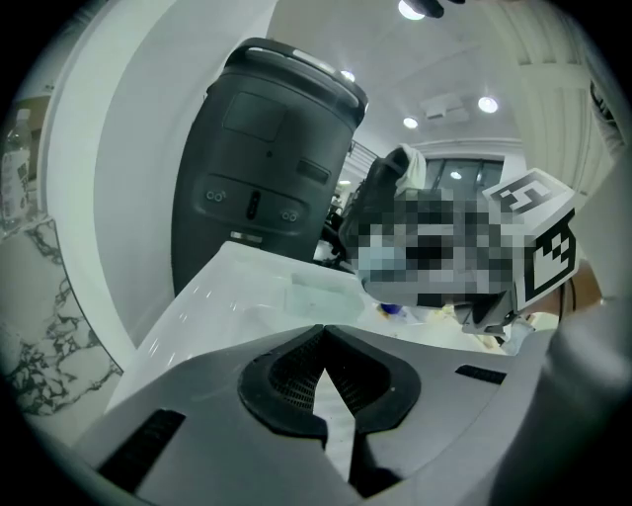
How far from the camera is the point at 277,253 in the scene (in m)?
0.51

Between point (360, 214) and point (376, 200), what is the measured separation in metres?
0.14

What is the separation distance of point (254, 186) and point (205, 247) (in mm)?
245

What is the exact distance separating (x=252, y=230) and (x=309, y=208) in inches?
7.97

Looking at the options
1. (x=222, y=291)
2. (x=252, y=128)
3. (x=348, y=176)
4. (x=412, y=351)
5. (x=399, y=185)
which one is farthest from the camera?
(x=348, y=176)

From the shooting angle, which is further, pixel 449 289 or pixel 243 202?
pixel 243 202

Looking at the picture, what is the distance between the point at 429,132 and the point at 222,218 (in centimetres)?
676.0

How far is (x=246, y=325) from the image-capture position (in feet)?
0.52

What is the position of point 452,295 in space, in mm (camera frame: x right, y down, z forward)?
(106, 35, 96)

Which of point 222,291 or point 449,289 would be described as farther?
point 222,291

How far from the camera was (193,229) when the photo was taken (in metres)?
0.37

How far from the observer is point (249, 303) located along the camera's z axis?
6.89 inches

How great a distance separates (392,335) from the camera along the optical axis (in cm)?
23.7

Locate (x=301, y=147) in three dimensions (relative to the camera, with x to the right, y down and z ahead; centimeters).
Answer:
(-5.9, -31.5, 39.5)

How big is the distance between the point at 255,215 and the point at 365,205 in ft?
2.38

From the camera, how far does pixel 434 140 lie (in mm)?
3923

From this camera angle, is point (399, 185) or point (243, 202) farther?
point (399, 185)

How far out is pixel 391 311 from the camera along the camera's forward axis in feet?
0.93

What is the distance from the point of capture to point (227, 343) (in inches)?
4.83

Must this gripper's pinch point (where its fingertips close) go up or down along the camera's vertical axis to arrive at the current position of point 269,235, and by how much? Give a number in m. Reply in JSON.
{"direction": "up", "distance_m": 0.108}

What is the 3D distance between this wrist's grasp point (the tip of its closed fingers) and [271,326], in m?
0.11

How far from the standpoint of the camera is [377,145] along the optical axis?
16.726ft

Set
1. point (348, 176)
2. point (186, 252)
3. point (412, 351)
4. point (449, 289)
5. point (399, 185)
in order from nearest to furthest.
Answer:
point (412, 351) → point (449, 289) → point (186, 252) → point (399, 185) → point (348, 176)

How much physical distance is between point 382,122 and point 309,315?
7.04 m

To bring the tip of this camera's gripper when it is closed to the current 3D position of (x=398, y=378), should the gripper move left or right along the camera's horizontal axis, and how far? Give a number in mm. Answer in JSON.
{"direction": "right", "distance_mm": 22}

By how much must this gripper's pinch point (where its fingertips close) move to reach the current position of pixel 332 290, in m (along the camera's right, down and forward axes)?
(0.012, 0.014, 0.153)

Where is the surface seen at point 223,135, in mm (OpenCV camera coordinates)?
(-267, -319, 305)
